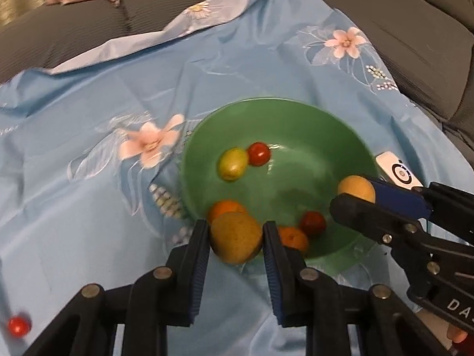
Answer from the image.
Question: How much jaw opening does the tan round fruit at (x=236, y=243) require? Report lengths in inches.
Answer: 0.9 inches

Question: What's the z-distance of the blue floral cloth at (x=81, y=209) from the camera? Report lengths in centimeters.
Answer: 25.6 centimeters

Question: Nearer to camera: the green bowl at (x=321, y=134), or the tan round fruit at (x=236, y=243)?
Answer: The tan round fruit

